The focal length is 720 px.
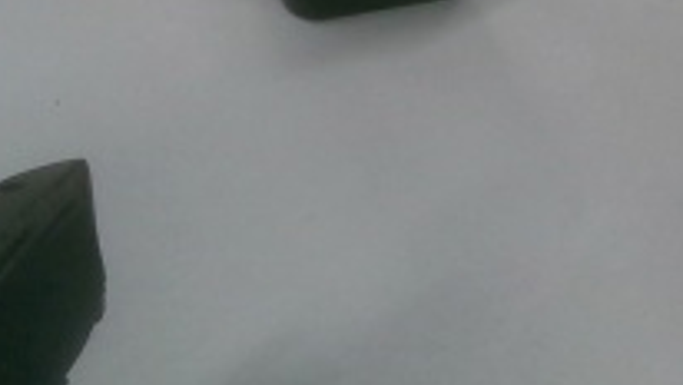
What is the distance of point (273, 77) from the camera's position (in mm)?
189

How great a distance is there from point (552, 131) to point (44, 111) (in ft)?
0.424

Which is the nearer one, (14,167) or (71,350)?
(71,350)

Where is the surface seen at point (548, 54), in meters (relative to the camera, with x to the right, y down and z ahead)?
(0.061, -0.041, 0.210)

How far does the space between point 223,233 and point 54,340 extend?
7.9 cm

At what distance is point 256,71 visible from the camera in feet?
0.621

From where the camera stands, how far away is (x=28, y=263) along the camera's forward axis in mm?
73

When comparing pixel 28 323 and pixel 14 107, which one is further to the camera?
pixel 14 107

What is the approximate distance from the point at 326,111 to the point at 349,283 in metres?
0.051

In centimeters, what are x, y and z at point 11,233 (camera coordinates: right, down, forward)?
(-3.3, 0.4, 7.2)

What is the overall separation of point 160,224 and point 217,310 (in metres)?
0.024

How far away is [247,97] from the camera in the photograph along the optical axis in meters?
0.183

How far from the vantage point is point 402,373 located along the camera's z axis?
0.470 feet

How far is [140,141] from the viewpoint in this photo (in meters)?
0.170

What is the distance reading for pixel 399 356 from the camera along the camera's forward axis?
146 millimetres

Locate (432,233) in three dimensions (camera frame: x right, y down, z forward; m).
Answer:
(0.021, 0.009, 0.165)

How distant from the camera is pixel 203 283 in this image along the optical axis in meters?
0.149

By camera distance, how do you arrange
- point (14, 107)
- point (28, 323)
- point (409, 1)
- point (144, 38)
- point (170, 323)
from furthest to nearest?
point (409, 1) > point (144, 38) > point (14, 107) > point (170, 323) > point (28, 323)

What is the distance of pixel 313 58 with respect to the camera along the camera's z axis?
19.6cm

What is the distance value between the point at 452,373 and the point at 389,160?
0.180 feet

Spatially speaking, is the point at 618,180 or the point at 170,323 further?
the point at 618,180

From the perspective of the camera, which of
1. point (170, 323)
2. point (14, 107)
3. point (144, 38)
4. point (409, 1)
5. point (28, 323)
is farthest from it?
point (409, 1)

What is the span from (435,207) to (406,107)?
32 mm
